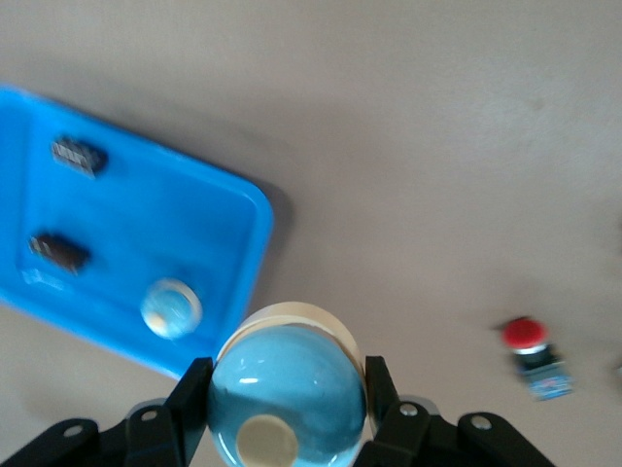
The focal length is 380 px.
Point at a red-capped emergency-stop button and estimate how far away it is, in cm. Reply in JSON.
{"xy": [523, 335], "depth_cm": 36.7}
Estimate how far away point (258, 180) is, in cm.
39.0
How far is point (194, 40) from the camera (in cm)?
35.9
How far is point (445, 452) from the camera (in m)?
0.10
